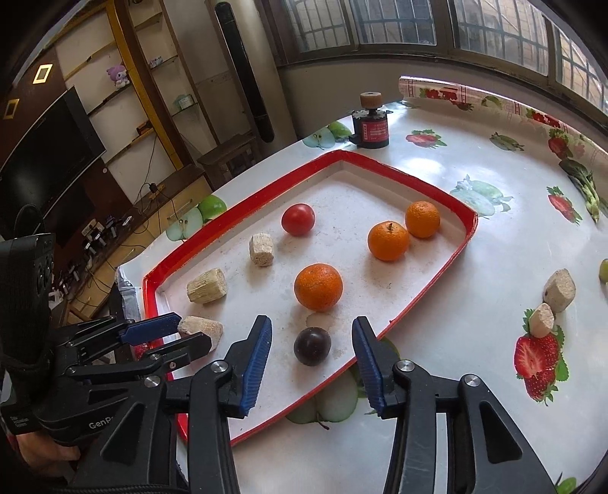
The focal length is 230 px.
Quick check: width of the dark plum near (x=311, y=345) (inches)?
The physical width of the dark plum near (x=311, y=345) comes out to 0.9 in.
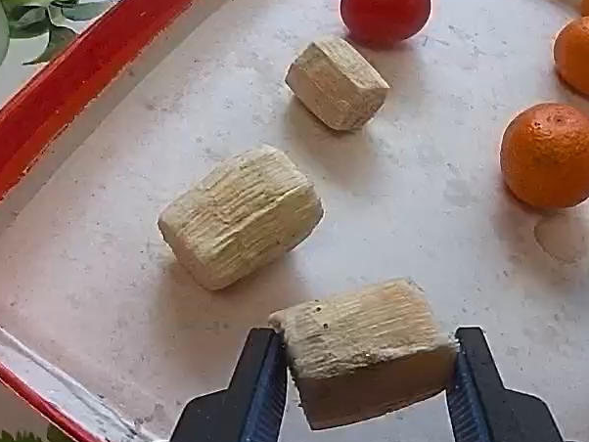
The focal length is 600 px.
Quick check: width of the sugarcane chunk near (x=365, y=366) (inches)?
The physical width of the sugarcane chunk near (x=365, y=366) comes out to 1.1 in.
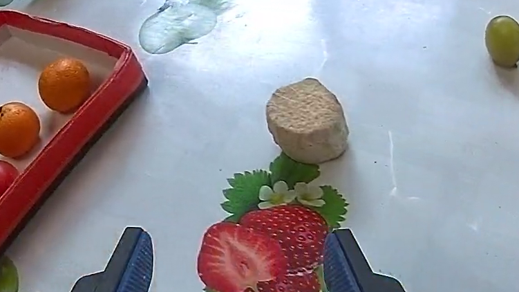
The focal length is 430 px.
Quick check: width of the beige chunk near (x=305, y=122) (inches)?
The physical width of the beige chunk near (x=305, y=122) comes out to 1.4 in.
